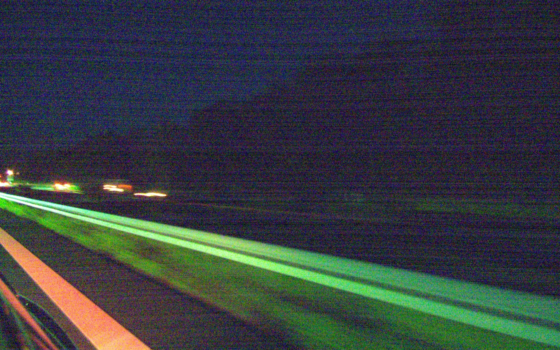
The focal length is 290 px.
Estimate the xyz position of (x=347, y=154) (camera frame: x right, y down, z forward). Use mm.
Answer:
(7134, -1875, 28725)

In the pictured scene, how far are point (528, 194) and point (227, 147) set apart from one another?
3248 cm

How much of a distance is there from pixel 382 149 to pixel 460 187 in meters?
6.44

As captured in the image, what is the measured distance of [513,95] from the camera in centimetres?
2097

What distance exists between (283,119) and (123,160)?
4500 cm

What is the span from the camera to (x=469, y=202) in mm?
18276

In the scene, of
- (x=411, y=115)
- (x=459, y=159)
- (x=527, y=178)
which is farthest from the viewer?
(x=411, y=115)

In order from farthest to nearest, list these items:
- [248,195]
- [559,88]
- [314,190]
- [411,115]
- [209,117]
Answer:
[209,117] → [248,195] → [314,190] → [411,115] → [559,88]

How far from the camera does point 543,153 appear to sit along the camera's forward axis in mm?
18939

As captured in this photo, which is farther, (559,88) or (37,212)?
(559,88)

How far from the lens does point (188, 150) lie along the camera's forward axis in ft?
159

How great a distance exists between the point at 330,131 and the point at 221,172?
17.3 metres

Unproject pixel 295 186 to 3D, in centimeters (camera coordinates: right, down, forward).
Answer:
(219, 135, 3205)

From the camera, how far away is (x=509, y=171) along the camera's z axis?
2084 centimetres

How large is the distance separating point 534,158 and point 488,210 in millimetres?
5921

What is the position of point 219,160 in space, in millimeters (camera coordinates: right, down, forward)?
(-8068, -1884, 42025)

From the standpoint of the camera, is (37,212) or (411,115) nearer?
(37,212)

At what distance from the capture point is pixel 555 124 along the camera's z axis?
62.8 feet

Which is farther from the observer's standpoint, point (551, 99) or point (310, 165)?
point (310, 165)

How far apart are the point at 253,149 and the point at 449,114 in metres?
24.7

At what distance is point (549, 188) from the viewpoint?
1850 centimetres

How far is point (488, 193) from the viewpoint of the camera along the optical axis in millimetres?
20147

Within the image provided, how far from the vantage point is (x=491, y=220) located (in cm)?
1301
